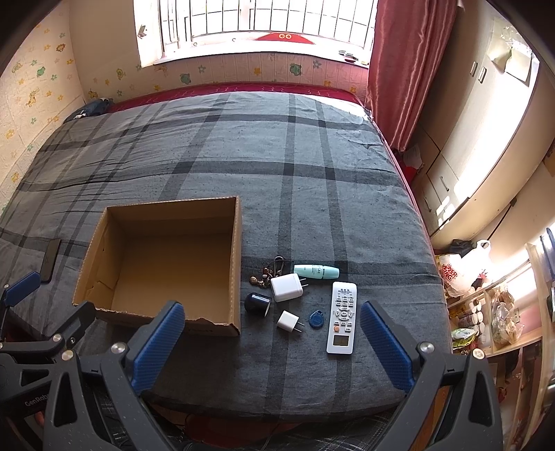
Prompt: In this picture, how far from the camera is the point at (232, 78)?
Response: approximately 40.9 inches

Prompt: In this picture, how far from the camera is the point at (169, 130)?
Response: approximately 26.9 inches

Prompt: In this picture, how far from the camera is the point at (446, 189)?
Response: approximately 35.0 inches

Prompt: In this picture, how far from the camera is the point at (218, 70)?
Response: approximately 38.7 inches

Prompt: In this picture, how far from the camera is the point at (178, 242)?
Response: approximately 17.1 inches

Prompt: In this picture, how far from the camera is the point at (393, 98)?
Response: approximately 34.7 inches

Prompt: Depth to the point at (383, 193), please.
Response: approximately 20.7 inches

